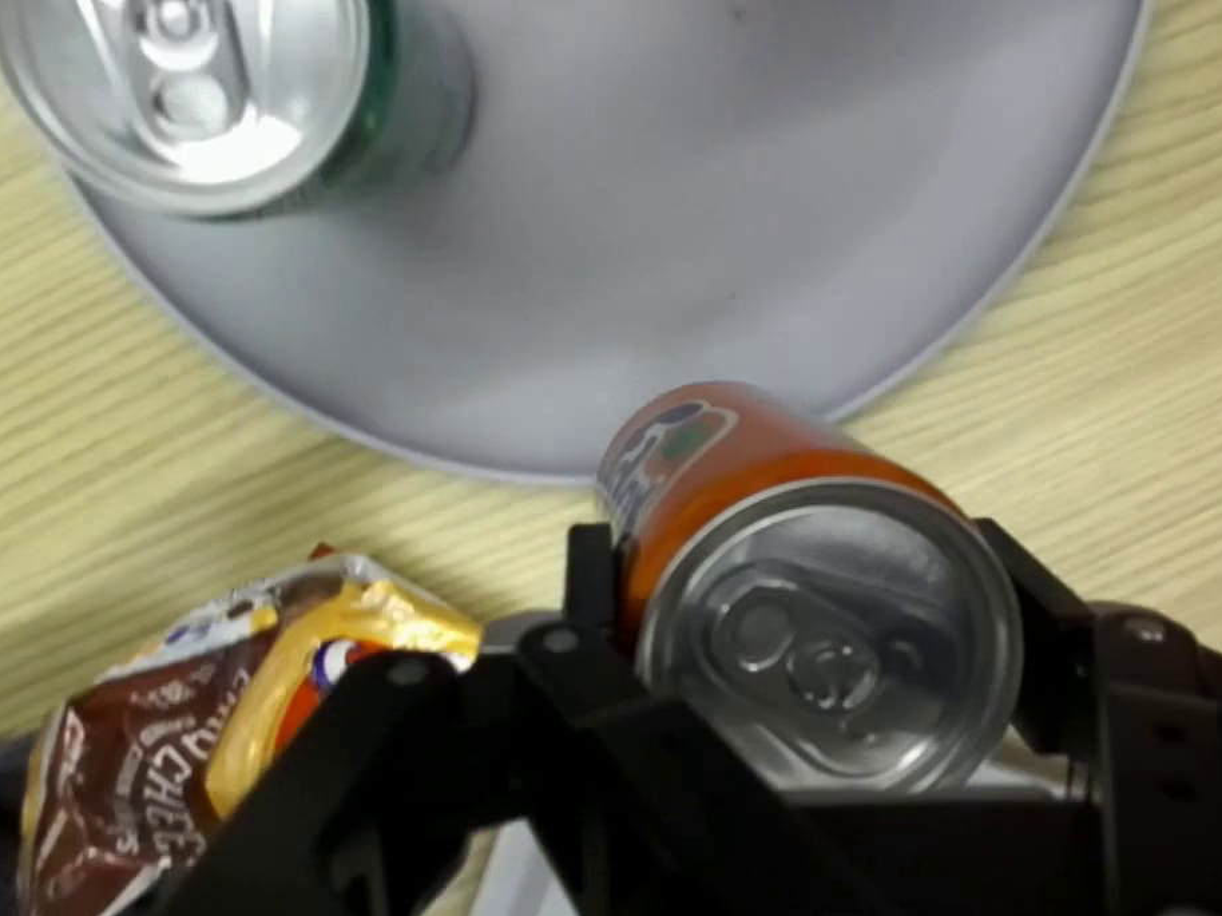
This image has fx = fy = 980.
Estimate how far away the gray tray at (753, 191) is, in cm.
24.1
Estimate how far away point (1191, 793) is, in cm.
8.9
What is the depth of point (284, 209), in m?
0.158
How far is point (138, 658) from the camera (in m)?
0.229
